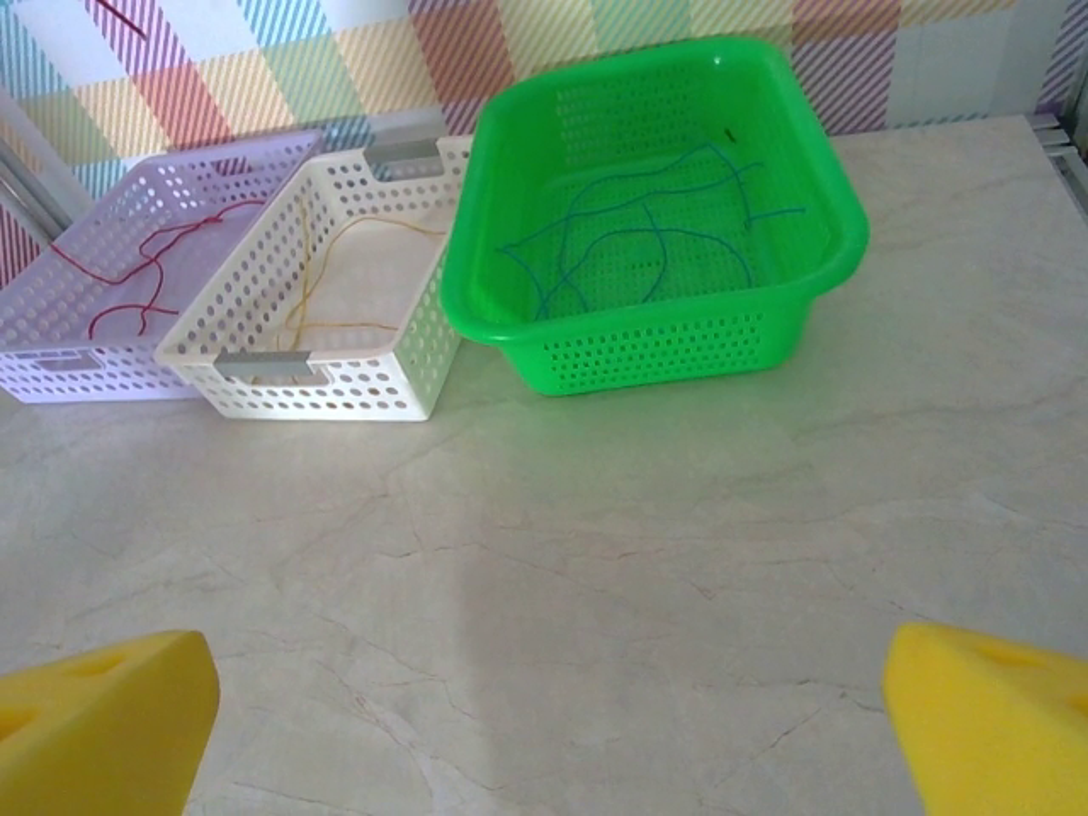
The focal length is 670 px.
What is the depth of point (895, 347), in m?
0.445
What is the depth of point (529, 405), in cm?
48.8
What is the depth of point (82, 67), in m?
0.745
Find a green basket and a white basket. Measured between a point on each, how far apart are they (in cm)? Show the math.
Green basket: pixel (658, 216), depth ≈ 59.7 cm
White basket: pixel (379, 374), depth ≈ 46.3 cm
Offset across the image ≈ 26.4 cm
Depth offset = 59.7 − 46.3 = 13.4 cm
Straight-line distance = √(offset across the image² + depth offset²) = √(26.4² + 13.4²) = 29.6 cm
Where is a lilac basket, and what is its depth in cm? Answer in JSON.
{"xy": [51, 364], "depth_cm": 56.7}
